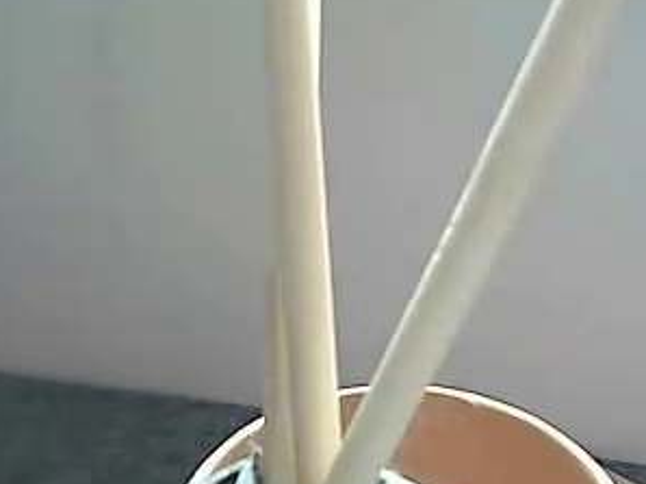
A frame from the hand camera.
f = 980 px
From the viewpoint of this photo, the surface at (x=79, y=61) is 428 millimeters away.
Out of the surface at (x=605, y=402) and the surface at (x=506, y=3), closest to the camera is the surface at (x=506, y=3).
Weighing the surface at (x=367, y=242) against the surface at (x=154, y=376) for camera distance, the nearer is the surface at (x=367, y=242).
